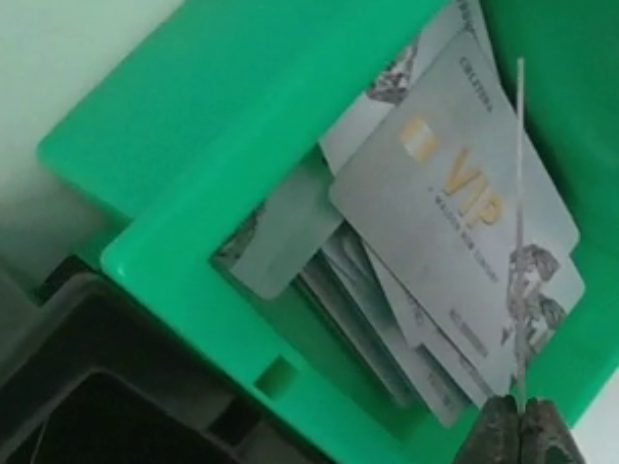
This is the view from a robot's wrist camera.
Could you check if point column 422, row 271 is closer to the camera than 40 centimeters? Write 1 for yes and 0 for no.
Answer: 1
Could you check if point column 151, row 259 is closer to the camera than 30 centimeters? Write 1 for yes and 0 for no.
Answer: 1
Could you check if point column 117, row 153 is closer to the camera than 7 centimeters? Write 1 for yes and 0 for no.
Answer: 0
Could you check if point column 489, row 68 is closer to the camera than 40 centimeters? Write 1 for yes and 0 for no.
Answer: 1
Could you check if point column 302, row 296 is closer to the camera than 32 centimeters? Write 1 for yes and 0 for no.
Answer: 1
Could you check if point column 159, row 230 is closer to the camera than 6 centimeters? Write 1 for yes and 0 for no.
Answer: 0
